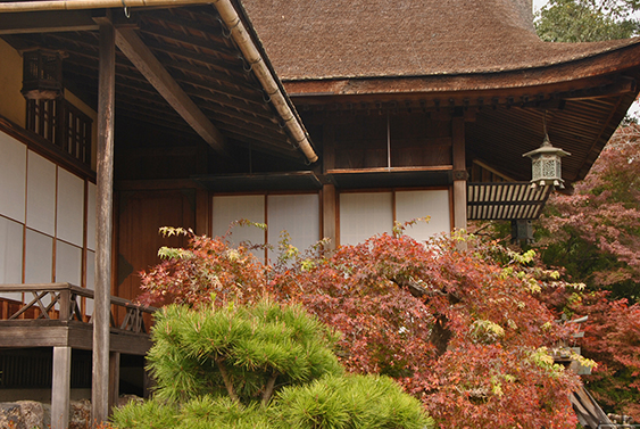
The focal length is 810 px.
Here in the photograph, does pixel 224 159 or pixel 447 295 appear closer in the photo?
pixel 447 295

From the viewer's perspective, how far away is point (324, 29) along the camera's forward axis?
39.8 feet

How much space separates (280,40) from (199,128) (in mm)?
3271

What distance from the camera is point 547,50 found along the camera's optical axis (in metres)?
9.39

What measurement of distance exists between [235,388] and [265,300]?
1.41 ft

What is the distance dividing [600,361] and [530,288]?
757 centimetres

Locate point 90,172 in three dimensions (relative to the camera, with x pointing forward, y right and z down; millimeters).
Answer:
(9710, -2778, -508)

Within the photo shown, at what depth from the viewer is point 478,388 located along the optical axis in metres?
6.38

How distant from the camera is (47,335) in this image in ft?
20.7

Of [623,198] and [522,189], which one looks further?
[623,198]

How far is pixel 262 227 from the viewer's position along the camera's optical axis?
900 centimetres

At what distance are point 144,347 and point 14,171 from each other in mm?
2143

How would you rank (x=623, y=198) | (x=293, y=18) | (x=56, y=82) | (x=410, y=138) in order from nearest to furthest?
(x=56, y=82), (x=410, y=138), (x=293, y=18), (x=623, y=198)

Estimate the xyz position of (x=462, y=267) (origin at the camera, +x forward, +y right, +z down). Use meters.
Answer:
(6.87, 1.19, 0.45)

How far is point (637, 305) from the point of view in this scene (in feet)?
44.0

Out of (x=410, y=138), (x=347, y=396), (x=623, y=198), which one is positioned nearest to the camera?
(x=347, y=396)

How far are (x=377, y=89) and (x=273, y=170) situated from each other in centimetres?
184

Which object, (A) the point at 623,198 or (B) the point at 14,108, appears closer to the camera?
(B) the point at 14,108

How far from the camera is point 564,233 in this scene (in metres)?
16.9

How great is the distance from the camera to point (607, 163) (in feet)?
55.8

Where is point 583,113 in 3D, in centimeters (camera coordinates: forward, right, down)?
(991, 319, -123)

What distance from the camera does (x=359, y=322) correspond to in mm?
6383

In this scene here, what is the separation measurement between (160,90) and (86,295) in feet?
6.60
